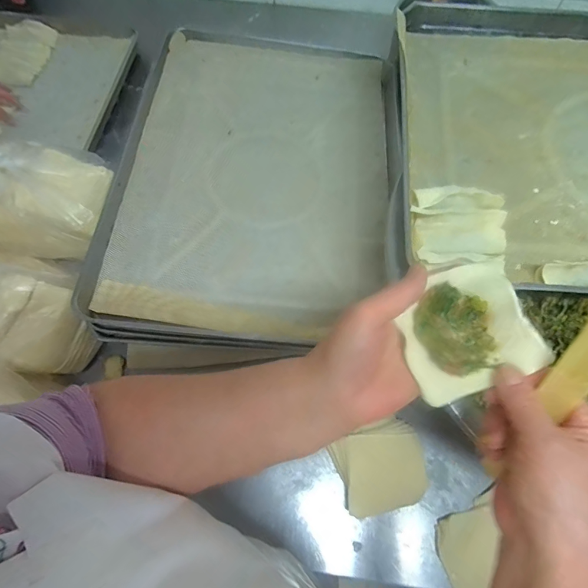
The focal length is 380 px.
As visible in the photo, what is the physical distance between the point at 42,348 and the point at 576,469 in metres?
0.52

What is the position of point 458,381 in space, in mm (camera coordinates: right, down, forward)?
(122, 65, 283)

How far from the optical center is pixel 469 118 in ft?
1.61

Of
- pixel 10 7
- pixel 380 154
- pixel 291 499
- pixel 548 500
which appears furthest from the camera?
pixel 10 7

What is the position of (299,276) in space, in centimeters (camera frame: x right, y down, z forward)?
(0.8, -2.4, 53.4)

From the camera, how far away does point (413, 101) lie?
0.49 metres

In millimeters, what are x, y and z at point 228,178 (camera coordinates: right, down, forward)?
(-103, -181, 600)

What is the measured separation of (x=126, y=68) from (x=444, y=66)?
576mm

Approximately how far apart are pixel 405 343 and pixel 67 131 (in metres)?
0.72

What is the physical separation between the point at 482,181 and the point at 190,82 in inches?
19.98

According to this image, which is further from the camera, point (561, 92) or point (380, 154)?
point (380, 154)

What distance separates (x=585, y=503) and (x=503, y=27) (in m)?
0.60

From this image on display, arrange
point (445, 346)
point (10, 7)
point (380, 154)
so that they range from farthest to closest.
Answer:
point (10, 7)
point (380, 154)
point (445, 346)

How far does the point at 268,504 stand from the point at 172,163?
500 mm

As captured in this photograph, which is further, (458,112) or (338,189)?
(338,189)

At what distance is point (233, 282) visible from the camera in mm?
525

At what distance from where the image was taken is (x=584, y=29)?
53.6cm

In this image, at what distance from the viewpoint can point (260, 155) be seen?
629 millimetres

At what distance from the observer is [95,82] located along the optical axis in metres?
0.72

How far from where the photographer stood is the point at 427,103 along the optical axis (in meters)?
0.49

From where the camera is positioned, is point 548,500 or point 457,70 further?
point 457,70

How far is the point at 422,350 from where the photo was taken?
0.944 feet

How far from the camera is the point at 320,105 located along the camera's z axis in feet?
2.21
